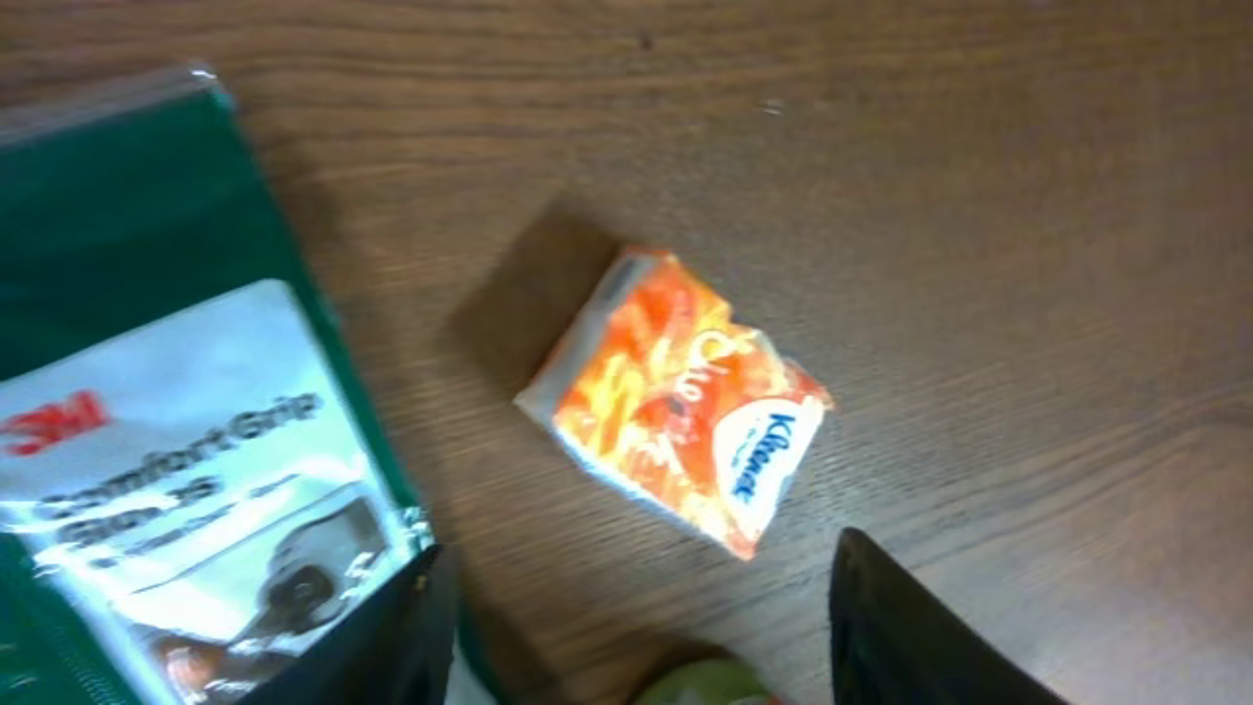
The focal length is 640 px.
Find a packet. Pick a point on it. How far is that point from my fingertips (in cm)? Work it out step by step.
Where the fingertips would meet: pixel (622, 578), depth ≈ 9.5 cm
Packet: pixel (668, 394), depth ≈ 15.4 cm
Ahead = object depth - fingertip depth = 15.4 - 9.5 = 5.9 cm
Right of the fingertips ≈ 1.1 cm
Down from the fingertips ≈ -2.4 cm
Straight-line distance = sqrt(ahead^2 + right^2 + down^2) = sqrt(5.9^2 + 1.1^2 + (-2.4)^2) = 6.5 cm
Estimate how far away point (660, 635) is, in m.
0.193
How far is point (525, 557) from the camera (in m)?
0.175
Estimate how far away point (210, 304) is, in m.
0.130
